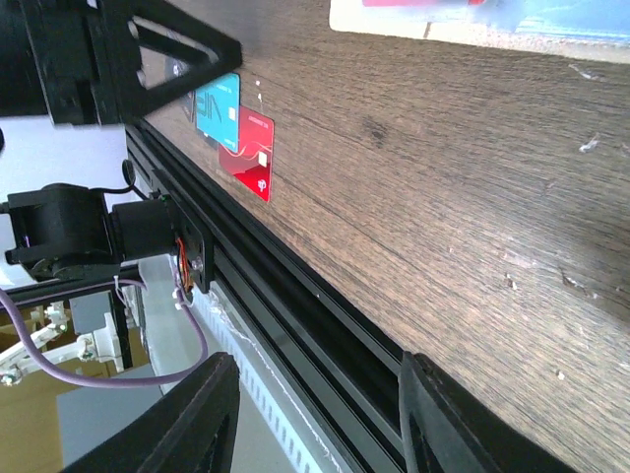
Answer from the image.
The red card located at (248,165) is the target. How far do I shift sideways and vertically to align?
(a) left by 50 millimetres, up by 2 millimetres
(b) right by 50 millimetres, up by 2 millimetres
a

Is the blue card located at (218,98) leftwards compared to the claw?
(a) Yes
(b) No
a

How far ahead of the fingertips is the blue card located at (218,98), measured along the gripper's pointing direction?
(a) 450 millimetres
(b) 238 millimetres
b

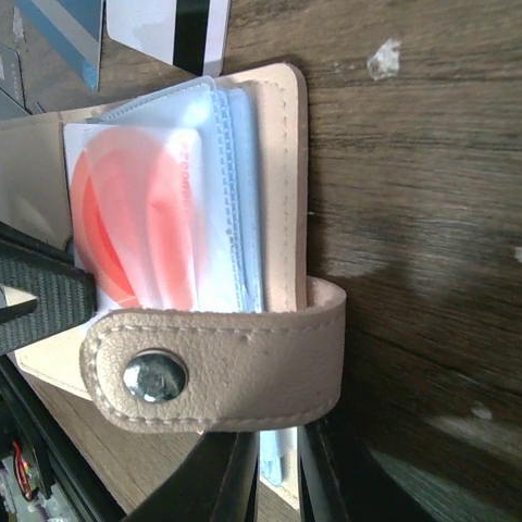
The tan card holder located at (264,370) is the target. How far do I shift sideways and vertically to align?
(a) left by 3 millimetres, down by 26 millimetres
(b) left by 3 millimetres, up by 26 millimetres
b

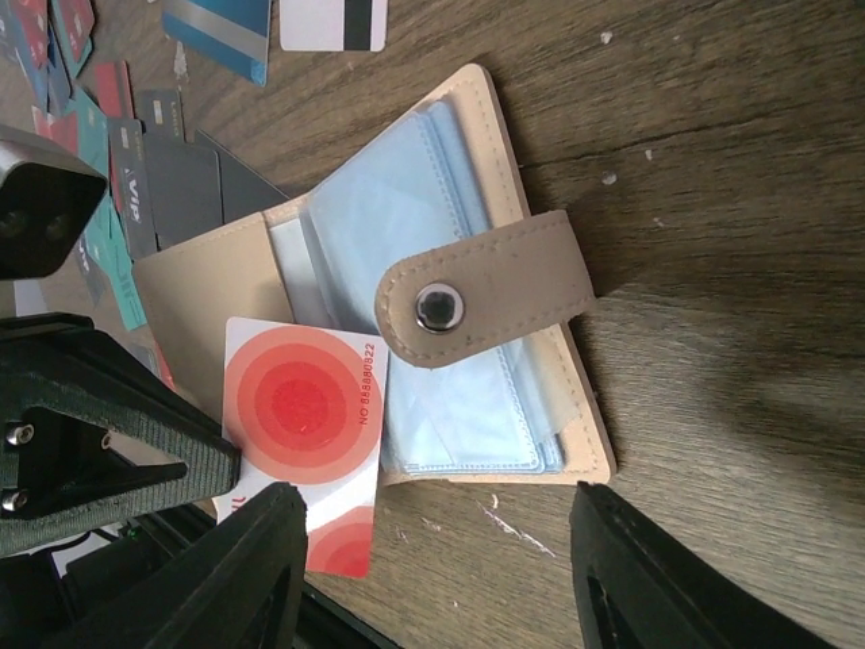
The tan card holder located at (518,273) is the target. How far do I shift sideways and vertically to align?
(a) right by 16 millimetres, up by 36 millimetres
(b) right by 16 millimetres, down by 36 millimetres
a

